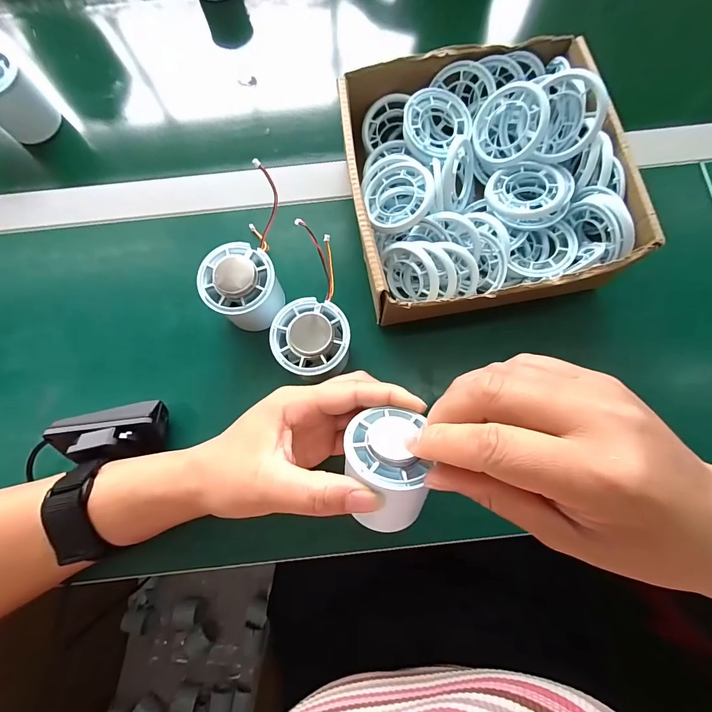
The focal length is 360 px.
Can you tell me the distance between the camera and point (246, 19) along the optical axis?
43.6 centimetres

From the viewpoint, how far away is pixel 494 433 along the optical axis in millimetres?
142

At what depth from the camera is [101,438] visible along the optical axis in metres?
0.24

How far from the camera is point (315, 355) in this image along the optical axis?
24.5 cm

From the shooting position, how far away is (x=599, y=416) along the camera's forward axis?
135mm

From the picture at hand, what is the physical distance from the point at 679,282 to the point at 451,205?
0.25 m

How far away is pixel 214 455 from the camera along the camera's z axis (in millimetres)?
209

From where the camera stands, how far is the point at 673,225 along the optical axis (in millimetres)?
346

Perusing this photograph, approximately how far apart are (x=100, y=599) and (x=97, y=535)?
2.784 feet

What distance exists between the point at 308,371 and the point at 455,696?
0.668ft

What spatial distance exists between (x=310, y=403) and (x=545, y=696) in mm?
213

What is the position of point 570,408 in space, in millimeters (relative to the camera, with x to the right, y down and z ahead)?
(83, 21, 139)

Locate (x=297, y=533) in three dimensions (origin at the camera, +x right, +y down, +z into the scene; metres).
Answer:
(-0.048, 0.146, 0.293)

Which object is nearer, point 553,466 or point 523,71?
point 553,466

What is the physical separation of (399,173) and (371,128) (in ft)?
0.23

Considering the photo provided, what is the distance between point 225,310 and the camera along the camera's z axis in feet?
0.84

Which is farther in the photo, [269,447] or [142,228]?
[142,228]

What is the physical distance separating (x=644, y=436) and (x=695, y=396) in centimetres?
30.4

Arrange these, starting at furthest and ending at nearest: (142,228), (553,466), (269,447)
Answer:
(142,228) > (269,447) > (553,466)

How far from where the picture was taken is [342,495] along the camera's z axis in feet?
0.59

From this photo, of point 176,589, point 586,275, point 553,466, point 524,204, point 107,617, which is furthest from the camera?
point 176,589

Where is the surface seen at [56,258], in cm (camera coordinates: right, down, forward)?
(-27.3, -8.9, 32.5)

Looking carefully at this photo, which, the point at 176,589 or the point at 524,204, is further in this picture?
the point at 176,589
